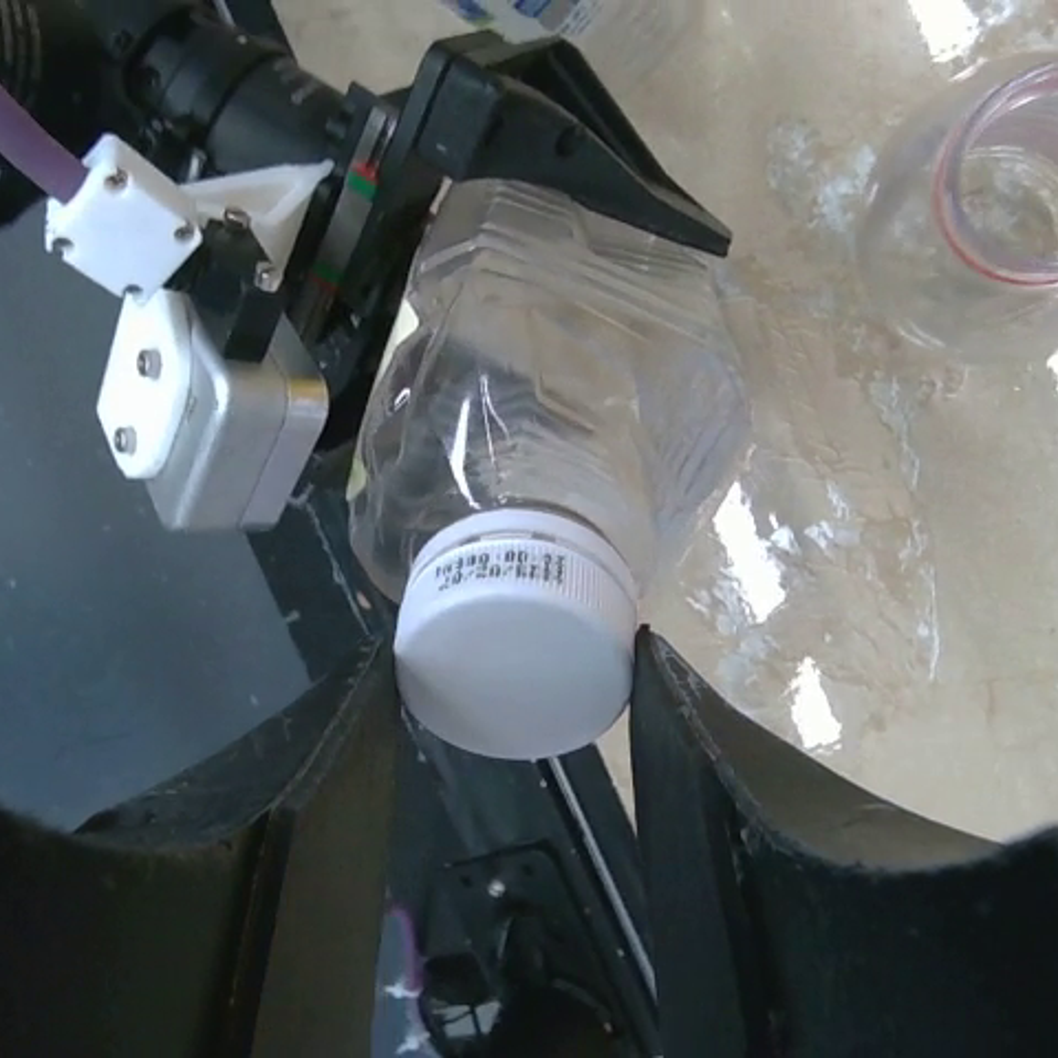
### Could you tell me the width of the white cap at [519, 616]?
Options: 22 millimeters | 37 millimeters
37 millimeters

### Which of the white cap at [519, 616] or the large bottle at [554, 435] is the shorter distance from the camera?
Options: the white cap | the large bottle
the white cap

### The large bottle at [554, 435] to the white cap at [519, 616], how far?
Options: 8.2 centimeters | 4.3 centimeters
4.3 centimeters

